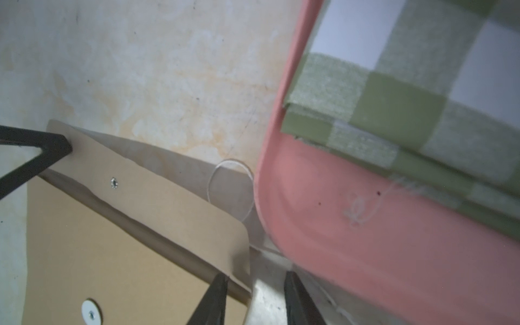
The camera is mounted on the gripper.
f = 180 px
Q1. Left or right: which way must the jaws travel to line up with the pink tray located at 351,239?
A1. Right.

